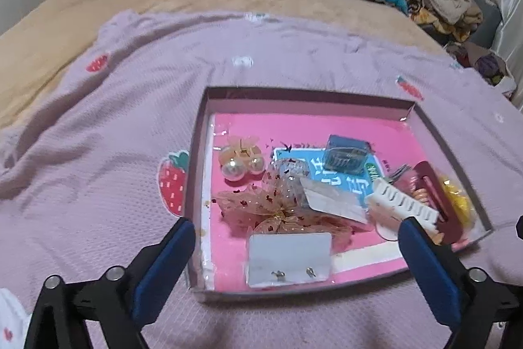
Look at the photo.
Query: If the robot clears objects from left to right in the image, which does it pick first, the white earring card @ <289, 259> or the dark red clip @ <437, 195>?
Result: the white earring card
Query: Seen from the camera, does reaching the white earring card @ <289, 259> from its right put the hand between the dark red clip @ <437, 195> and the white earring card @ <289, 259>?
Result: yes
